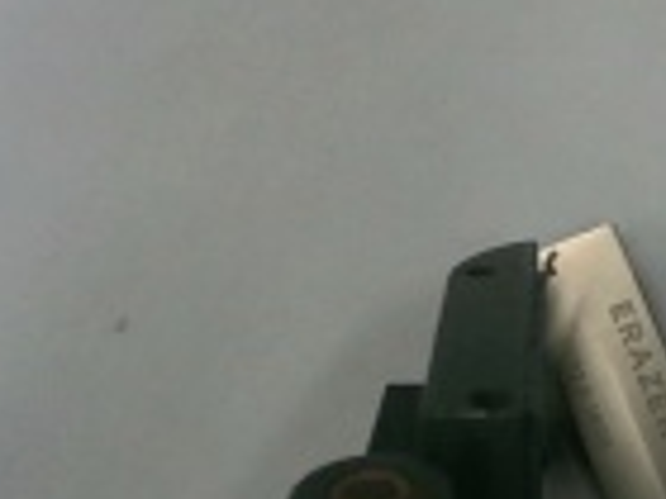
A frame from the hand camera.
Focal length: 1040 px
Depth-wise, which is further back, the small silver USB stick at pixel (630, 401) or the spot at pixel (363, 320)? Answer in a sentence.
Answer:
Seen from the camera, of the small silver USB stick at pixel (630, 401) and the spot at pixel (363, 320) the further one is the spot at pixel (363, 320).
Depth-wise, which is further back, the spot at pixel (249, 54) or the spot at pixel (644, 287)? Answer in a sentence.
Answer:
Seen from the camera, of the spot at pixel (249, 54) and the spot at pixel (644, 287) the further one is the spot at pixel (249, 54).
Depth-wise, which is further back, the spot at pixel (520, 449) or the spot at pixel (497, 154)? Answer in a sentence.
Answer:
Seen from the camera, of the spot at pixel (520, 449) and the spot at pixel (497, 154) the further one is the spot at pixel (497, 154).
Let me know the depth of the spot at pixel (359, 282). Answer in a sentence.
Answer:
Seen from the camera, the spot at pixel (359, 282) lies at a depth of 120 millimeters.
